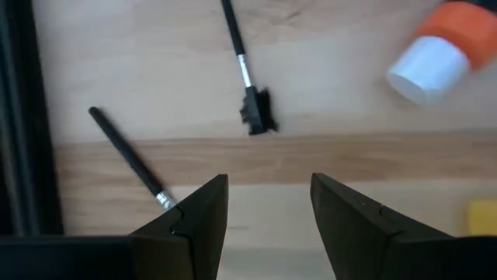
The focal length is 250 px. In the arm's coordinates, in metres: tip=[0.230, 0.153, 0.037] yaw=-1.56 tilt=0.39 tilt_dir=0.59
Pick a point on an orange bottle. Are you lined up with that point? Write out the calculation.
Orange bottle: at (439, 47)
Spot straight below the gripper: (284, 170)
Offset right in the picture ≈ 0.072 m
Offset up in the picture ≈ 0.060 m
Picture right, in the arm's axes = (cos(yaw), sin(yaw)) = (cos(-1.56), sin(-1.56)) = (0.011, -1.000)
Picture up, in the arm's axes = (-sin(yaw), cos(yaw)) = (1.000, 0.011)
Move = offset right · picture right + offset up · picture up = 0.072 · (0.011, -1.000) + 0.060 · (1.000, 0.011) = (0.061, -0.071) m
New position = tip + move = (0.230, 0.153) + (0.061, -0.071) = (0.291, 0.082) m
Distance to move = √(0.061² + (-0.071)²) = 0.094 m
Lined up (within 0.02 m)? 0.094 ≥ 0.02, so no
